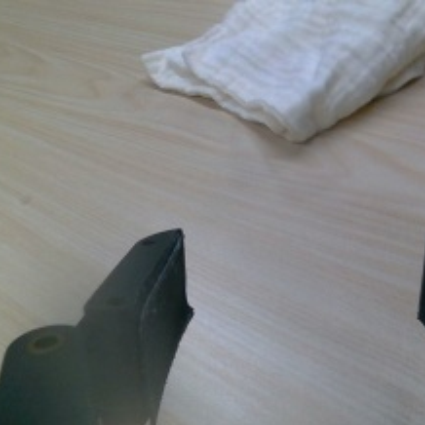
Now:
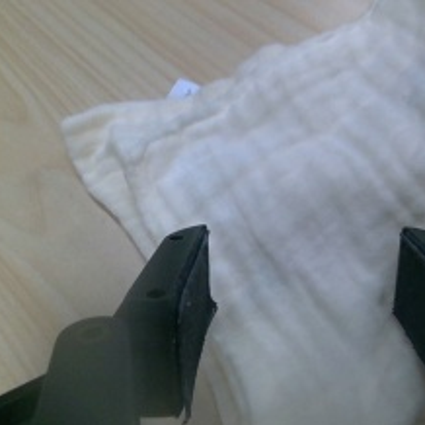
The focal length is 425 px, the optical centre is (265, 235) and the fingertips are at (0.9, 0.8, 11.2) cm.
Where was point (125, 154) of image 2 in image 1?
[177, 63]
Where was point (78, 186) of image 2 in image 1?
[155, 90]
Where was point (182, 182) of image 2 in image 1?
[214, 59]
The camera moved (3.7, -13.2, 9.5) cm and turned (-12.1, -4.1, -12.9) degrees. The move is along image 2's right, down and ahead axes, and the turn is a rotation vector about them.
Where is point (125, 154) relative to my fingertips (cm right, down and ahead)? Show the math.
Match in image 1: (177, 63)
Lens distortion: small
Without the rotation = (177, 63) rotated by (12.1, 4.1, 12.9) degrees = (255, -65)
Parallax in y = -65 - 154 = -219 px
Pixels from centre = -65 - 235 = -300 px
Depth = (focal length * move down - pixels from centre * move ahead) / parallax = (425 * (-13.2) - (-300) * 9.5) / (-219) = (-5610 - (-2850)) / (-219) = -2760 / (-219) = 12.6 cm
Right of the camera = (x - centre x) * depth / focal length = (125 - 265) * 12.6 / 425 = -4.2 cm
Down from the camera = (y - centre y) * depth / focal length = (154 - 235) * 12.6 / 425 = -2.4 cm
Offset = (right, down, depth) - fingertips = (-4.2, -2.4, 12.6) - (0.9, 0.8, 11.2) = (-5.1, -3.2, 1.4) cm
Is that point where the fingertips would close? no
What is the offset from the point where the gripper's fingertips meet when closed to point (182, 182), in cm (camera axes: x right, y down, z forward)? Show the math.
Match in image 1: (214, 59)
Lens distortion: small
Without the rotation = (214, 59) rotated by (12.1, 4.1, 12.9) degrees = (296, -61)
Parallax in y = -61 - 182 = -243 px
Pixels from centre = -61 - 235 = -296 px
Depth = (focal length * move down - pixels from centre * move ahead) / parallax = (425 * (-13.2) - (-296) * 9.5) / (-243) = (-5610 - (-2812)) / (-243) = -2798 / (-243) = 11.5 cm
Right of the camera = (x - centre x) * depth / focal length = (182 - 265) * 11.5 / 425 = -2.2 cm
Down from the camera = (y - centre y) * depth / focal length = (182 - 235) * 11.5 / 425 = -1.4 cm
Offset = (right, down, depth) - fingertips = (-2.2, -1.4, 11.5) - (0.9, 0.8, 11.2) = (-3.1, -2.2, 0.3) cm
Is that point where the fingertips would close? no
